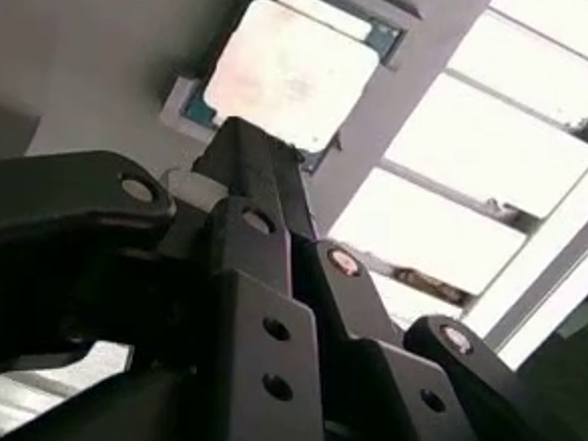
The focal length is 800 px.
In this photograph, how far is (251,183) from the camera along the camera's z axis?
0.453 ft

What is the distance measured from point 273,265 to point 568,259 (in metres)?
0.225

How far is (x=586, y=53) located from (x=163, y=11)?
13.6 centimetres

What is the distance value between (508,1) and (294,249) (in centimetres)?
15.8

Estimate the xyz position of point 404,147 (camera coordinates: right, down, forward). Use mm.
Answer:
(37, -25, 279)

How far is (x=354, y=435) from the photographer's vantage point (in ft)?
0.310

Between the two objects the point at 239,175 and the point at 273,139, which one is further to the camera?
the point at 273,139

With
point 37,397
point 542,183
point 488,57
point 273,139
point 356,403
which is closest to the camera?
point 356,403

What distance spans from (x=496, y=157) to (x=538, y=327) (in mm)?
82

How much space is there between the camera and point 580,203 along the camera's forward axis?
11.69 inches

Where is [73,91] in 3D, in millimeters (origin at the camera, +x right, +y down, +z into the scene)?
(-72, -42, 253)

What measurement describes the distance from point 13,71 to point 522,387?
19.3 centimetres

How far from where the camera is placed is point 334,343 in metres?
0.109

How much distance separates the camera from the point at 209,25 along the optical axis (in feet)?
0.802

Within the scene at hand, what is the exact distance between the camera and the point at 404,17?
236mm

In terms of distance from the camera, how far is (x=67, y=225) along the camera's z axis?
96 mm

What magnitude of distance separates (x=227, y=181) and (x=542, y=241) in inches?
7.65

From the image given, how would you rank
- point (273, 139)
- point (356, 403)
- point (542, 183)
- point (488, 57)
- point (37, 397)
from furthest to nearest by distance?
1. point (37, 397)
2. point (542, 183)
3. point (488, 57)
4. point (273, 139)
5. point (356, 403)

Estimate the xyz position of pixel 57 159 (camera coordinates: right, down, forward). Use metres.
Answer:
(-0.032, -0.008, 0.105)

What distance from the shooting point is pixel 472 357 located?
4.64 inches

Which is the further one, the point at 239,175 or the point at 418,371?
the point at 239,175

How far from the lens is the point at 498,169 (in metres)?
0.287
